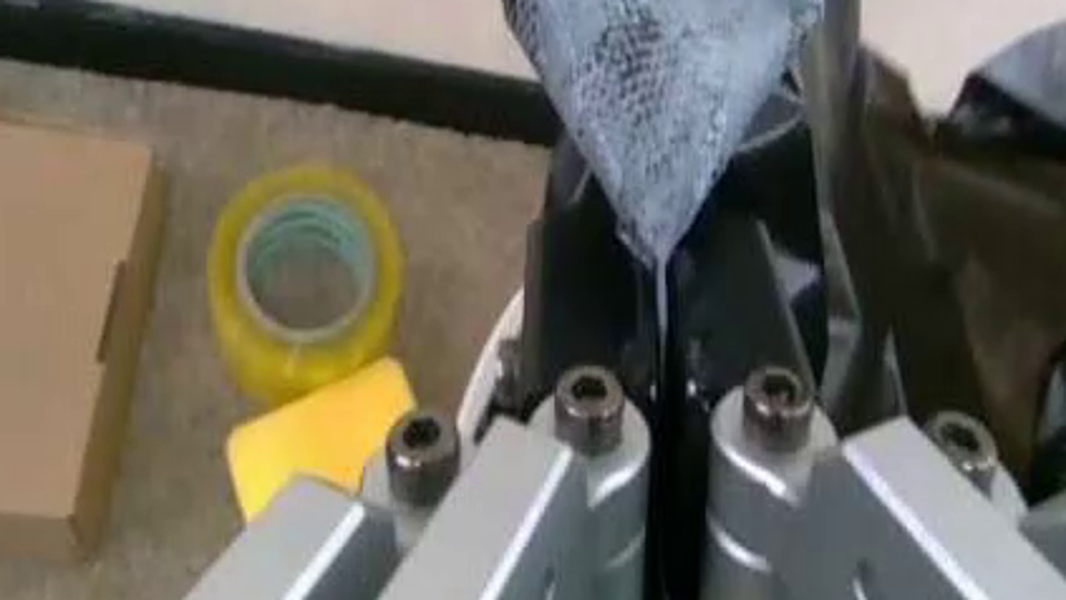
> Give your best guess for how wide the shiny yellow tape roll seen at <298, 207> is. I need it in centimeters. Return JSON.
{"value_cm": 11.9}
